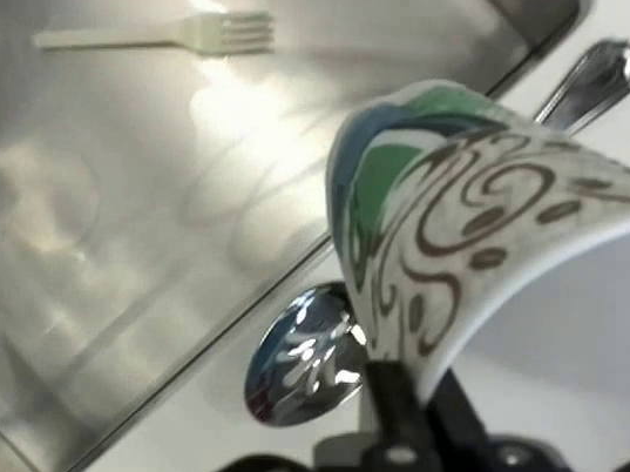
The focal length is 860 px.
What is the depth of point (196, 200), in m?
0.564
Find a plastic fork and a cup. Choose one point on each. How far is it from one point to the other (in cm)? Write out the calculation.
Plastic fork: at (217, 32), depth: about 53.9 cm
Cup: at (623, 311), depth: about 20.1 cm
Difference in the image plane: about 21.8 cm
Depth difference = 53.9 - 20.1 = 33.8 cm
Straight-line distance = sqrt(difference in the image plane^2 + depth difference^2) = sqrt(21.8^2 + 33.8^2) = 40.2 cm
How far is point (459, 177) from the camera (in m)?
0.175
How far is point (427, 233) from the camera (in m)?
0.169
